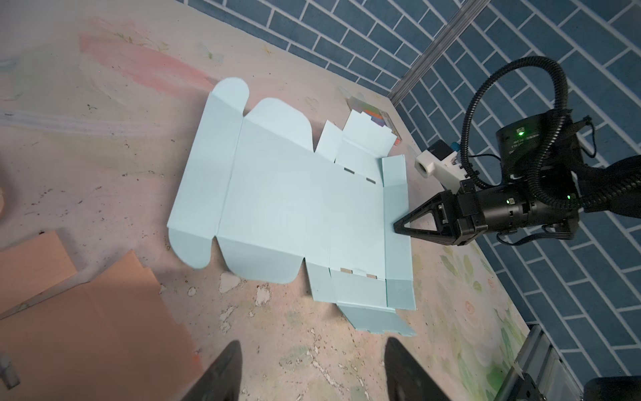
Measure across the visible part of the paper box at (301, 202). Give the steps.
True span ≈ 29.5 cm
Opposite edges: (186, 165), (393, 232)
Span in the image = √((393 - 186)² + (232 - 165)²) = 218 px
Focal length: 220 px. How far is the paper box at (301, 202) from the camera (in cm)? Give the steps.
Depth = focal length × true span / span in the image = 220 × 29.5 / 218 = 29.8 cm
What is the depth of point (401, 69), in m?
0.728
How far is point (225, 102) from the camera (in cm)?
27.1
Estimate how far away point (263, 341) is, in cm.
20.7
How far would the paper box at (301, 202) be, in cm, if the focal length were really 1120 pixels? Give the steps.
Depth = focal length × true span / span in the image = 1120 × 29.5 / 218 = 151.6 cm
